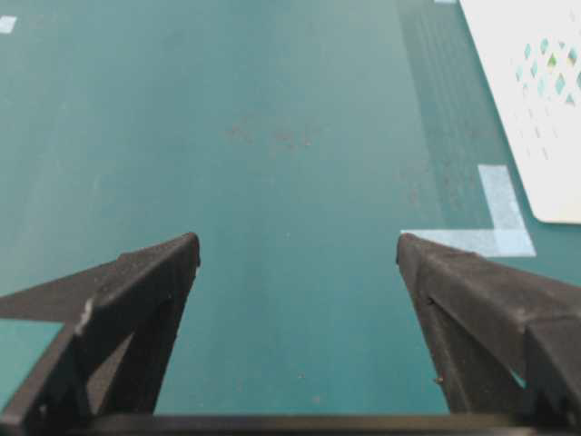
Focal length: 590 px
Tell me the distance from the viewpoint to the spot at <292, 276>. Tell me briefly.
Approximately 300 millimetres.

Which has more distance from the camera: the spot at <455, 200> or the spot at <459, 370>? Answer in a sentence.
The spot at <455, 200> is the farther one.

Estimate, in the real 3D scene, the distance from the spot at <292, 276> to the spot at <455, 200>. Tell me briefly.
Somewhere around 111 millimetres.

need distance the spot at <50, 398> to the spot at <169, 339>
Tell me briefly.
Roughly 55 millimetres in a straight line.

